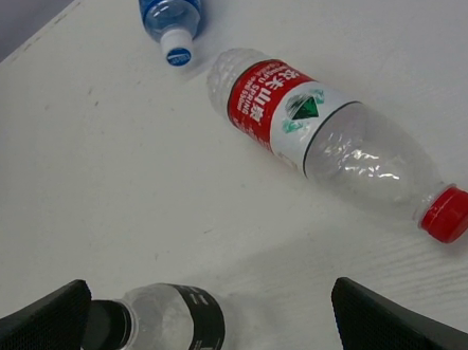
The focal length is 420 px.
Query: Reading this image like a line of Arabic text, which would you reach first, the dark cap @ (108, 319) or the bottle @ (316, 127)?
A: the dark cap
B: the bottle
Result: B
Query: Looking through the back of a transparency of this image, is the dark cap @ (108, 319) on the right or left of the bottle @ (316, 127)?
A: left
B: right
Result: B
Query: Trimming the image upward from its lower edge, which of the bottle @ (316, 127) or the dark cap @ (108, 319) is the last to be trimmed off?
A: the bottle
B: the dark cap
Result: A
